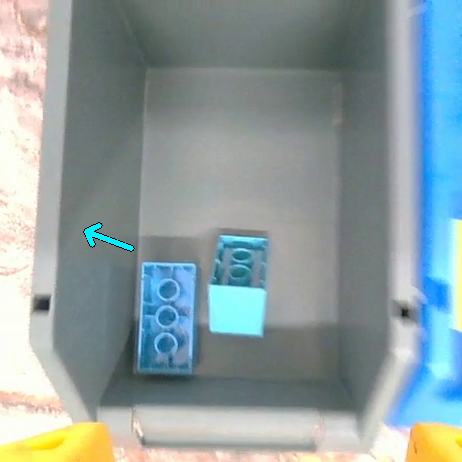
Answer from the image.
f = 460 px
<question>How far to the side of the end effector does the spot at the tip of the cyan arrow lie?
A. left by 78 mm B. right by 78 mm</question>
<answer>A.</answer>
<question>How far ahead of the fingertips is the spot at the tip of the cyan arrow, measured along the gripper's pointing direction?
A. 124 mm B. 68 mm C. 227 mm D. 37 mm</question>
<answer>A.</answer>
